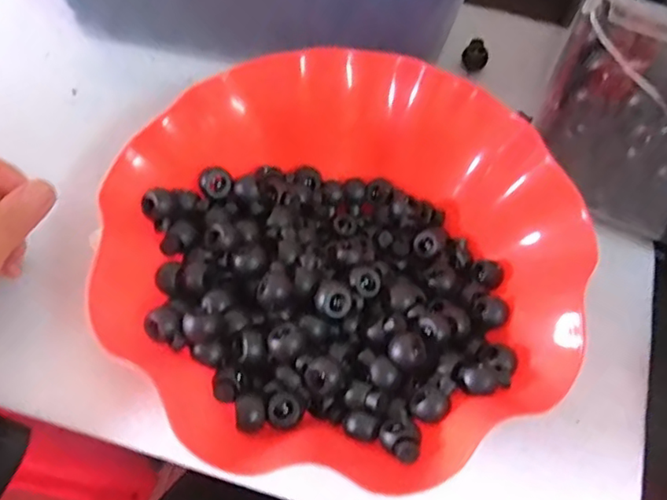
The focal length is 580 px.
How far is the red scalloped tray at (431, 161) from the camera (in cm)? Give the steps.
Edge pixels: (90, 269), (594, 269)
Actual span ≈ 25.4 cm
Span in the image = 594 - 90 = 504 px
Distance = focal length * actual span / span in the image = 580 * 25.4 / 504 = 29.2 cm
